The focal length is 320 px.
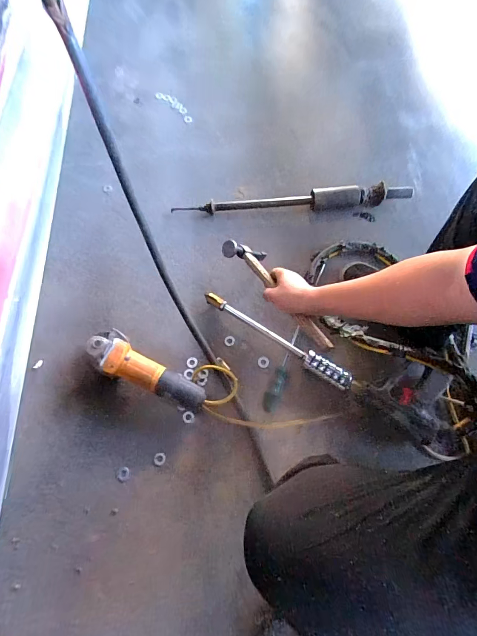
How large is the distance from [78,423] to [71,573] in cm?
25.2

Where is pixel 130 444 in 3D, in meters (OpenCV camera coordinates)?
(-0.220, 0.256, 0.680)

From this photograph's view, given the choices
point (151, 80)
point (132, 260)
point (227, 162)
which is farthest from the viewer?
point (151, 80)

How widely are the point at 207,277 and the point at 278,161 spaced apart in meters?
0.476

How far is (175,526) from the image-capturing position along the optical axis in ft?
2.045

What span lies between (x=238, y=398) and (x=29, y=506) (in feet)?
1.429

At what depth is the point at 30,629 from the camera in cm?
57.8

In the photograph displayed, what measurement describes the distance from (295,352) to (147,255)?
443 millimetres

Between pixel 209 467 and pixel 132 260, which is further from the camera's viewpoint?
pixel 132 260

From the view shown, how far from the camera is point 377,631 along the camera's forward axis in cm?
33.3

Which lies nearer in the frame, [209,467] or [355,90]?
[209,467]

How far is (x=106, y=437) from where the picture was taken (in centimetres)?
68.2

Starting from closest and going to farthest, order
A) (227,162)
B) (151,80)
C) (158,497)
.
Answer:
(158,497) < (227,162) < (151,80)

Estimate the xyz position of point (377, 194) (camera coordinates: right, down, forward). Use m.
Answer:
(0.376, -0.336, 0.856)

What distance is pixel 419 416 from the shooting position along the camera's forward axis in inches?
26.05

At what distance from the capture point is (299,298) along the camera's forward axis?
59.5 cm

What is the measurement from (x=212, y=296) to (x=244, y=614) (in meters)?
0.595

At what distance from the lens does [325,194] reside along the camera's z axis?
839 mm

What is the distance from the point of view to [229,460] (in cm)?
67.9

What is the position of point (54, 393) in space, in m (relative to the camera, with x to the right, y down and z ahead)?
(-0.390, 0.159, 0.708)

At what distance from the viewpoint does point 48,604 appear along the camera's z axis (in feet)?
1.927

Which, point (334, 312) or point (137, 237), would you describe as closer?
point (334, 312)

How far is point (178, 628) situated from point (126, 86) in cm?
136.0
